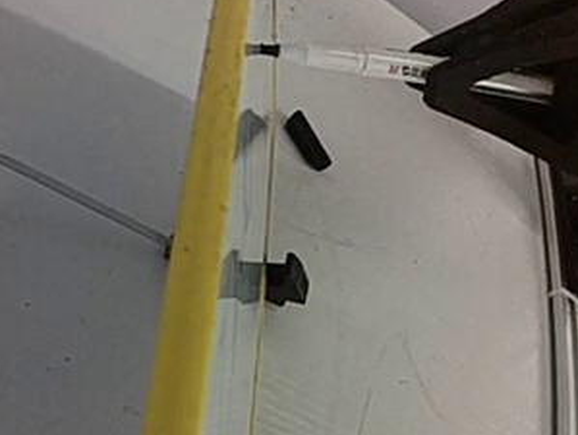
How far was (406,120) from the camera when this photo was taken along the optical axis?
1.717 ft

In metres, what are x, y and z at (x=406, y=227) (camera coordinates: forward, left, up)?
(0.445, -0.080, -0.006)

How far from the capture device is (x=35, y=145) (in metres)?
0.308

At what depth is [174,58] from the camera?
0.404 meters

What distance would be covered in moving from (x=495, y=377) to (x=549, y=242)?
0.614 ft

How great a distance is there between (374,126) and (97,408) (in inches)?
12.21

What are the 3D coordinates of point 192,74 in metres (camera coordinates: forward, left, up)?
(0.404, 0.059, 0.090)

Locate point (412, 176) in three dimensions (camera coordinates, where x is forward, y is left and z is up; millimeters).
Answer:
(484, -92, 31)

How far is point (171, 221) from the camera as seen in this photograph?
1.089 feet

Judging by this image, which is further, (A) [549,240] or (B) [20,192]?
(A) [549,240]

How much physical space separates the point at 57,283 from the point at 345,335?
0.530 ft

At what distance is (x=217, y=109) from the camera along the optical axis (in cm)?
8.6

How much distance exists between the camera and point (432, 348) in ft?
1.296

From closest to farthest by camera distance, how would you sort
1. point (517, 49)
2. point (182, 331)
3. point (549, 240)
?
point (182, 331), point (517, 49), point (549, 240)

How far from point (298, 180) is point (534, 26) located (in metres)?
0.211

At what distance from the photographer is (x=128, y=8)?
407 millimetres

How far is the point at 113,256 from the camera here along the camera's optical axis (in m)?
0.300

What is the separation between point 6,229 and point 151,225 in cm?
7.5

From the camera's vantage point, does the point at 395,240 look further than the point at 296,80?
No

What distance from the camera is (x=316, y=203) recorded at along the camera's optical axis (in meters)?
0.402

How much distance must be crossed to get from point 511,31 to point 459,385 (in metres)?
0.245

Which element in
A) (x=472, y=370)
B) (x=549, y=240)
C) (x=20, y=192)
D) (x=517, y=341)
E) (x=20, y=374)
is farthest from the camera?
(x=549, y=240)

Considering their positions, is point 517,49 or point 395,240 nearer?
point 517,49
